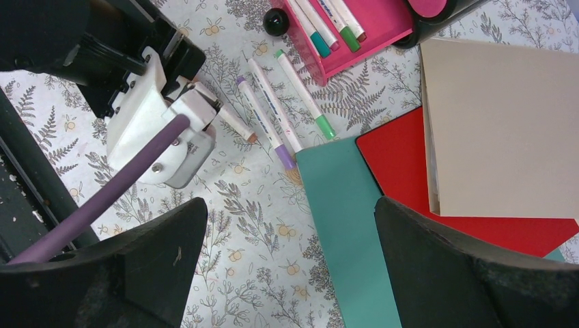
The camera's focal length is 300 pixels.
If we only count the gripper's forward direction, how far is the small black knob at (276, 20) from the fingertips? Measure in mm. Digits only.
254

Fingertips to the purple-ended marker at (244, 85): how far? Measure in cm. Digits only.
23.0

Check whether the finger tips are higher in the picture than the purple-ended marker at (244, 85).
no

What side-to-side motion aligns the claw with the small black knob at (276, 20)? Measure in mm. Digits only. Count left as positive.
+17

